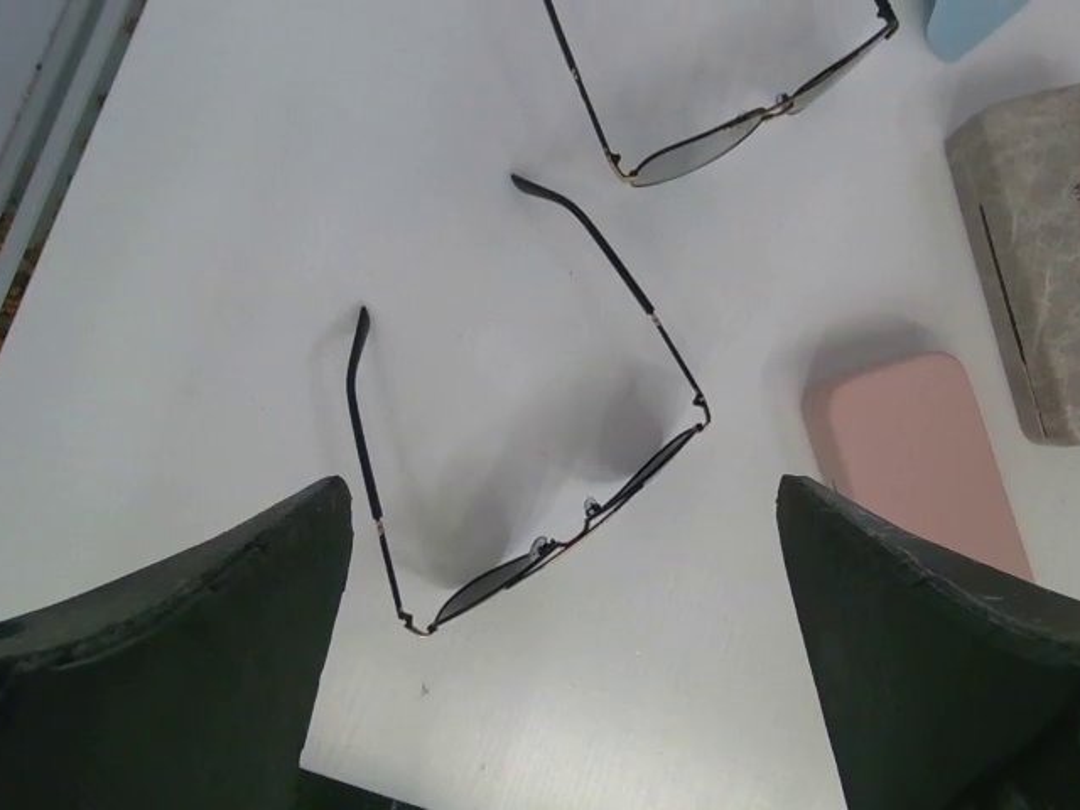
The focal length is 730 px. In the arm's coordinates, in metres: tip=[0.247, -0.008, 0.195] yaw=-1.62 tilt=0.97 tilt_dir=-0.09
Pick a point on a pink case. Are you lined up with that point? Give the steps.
Pink case: at (908, 448)
Where the gripper would land if lowered straight down: (545, 482)
Error right in the image ≈ 0.158 m
Error up in the image ≈ 0.014 m
Image right, in the arm's axes = (cos(yaw), sin(yaw)) = (cos(-1.62), sin(-1.62)) = (-0.049, -0.999)
Image up, in the arm's axes = (-sin(yaw), cos(yaw)) = (0.999, -0.049)
Move = error right × image right + error up × image up = 0.158 × (-0.049, -0.999) + 0.014 × (0.999, -0.049) = (0.006, -0.159) m
Target = tip + move = (0.247, -0.008) + (0.006, -0.159) = (0.253, -0.167) m
Distance to move = √(0.006² + (-0.159)²) = 0.159 m
Lined up (within 0.02 m)? 0.159 ≥ 0.02, so no
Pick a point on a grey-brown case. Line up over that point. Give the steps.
Grey-brown case: at (1074, 260)
Where the gripper would land if lowered straight down: (545, 482)
Error right in the image ≈ 0.235 m
Error up in the image ≈ 0.097 m
Image right, in the arm's axes = (cos(yaw), sin(yaw)) = (cos(-1.62), sin(-1.62)) = (-0.049, -0.999)
Image up, in the arm's axes = (-sin(yaw), cos(yaw)) = (0.999, -0.049)
Move = error right × image right + error up × image up = 0.235 × (-0.049, -0.999) + 0.097 × (0.999, -0.049) = (0.085, -0.240) m
Target = tip + move = (0.247, -0.008) + (0.085, -0.240) = (0.332, -0.248) m
Distance to move = √(0.085² + (-0.240)²) = 0.255 m
Lined up before moving (within 0.02 m)? 0.255 ≥ 0.02, so no
